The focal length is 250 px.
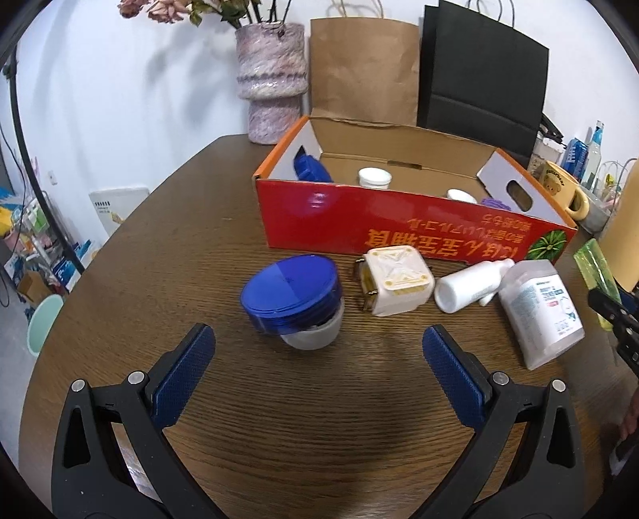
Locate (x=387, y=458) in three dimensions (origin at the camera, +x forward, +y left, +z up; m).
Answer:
(0.097, -0.039, -0.114)

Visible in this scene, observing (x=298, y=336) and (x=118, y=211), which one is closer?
(x=298, y=336)

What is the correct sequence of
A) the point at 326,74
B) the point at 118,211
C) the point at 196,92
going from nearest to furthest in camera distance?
the point at 326,74 → the point at 196,92 → the point at 118,211

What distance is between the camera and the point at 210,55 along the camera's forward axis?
0.378m

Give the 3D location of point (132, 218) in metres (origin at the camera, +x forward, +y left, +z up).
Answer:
(0.262, 0.249, 0.048)

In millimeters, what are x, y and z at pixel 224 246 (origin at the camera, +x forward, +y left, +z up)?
(222, 88, 7)

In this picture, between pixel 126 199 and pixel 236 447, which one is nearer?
pixel 236 447

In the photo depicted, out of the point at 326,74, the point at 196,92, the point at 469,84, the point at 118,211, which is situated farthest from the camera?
the point at 118,211

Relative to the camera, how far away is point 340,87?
0.374 m

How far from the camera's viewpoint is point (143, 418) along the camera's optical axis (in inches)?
1.65

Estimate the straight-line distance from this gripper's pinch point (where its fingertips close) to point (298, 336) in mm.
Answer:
19

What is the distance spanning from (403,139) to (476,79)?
0.643ft

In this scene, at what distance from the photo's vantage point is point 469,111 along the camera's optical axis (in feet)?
1.040

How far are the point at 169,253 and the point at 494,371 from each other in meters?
0.301

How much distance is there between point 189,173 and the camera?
34.7 cm

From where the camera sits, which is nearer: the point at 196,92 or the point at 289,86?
the point at 289,86

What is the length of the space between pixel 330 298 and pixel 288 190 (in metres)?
0.083

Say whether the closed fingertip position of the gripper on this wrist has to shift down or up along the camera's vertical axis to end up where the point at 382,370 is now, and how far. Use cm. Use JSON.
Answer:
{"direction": "down", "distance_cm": 3.9}

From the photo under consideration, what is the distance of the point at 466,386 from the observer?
0.062 m

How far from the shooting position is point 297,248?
0.214 m

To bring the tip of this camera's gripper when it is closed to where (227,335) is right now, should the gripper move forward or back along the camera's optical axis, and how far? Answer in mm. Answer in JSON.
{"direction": "forward", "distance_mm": 25}

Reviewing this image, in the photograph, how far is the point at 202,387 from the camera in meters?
0.127

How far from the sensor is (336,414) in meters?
0.119

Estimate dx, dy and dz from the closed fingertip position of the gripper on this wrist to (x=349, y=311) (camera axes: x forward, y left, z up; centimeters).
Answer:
(4.2, -2.3, -0.7)

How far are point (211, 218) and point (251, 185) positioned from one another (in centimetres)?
7.8

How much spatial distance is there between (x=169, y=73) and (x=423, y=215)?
0.651 meters

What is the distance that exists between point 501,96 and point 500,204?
0.234 metres
